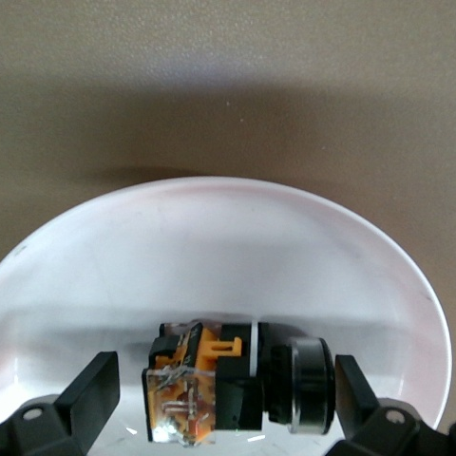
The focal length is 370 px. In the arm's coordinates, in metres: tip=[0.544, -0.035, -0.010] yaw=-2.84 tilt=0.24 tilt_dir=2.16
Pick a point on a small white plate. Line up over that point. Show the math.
Small white plate: pixel (227, 249)
Going straight down, the gripper lands at: (229, 363)
Error right in the picture ~ 0.002 m
Error up in the picture ~ 0.059 m
Picture right, in the arm's axes = (cos(yaw), sin(yaw)) = (cos(-2.84), sin(-2.84)) = (-0.955, -0.297)
Picture up, in the arm's axes = (-sin(yaw), cos(yaw)) = (0.297, -0.955)
Move = error right * picture right + error up * picture up = 0.002 * (-0.955, -0.297) + 0.059 * (0.297, -0.955) = (0.016, -0.057) m
New position = tip + move = (0.544, -0.035) + (0.016, -0.057) = (0.560, -0.092) m
Distance to move = sqrt(0.016**2 + (-0.057)**2) = 0.059 m
Lined up before moving (within 0.02 m)? 0.059 >= 0.02, so no
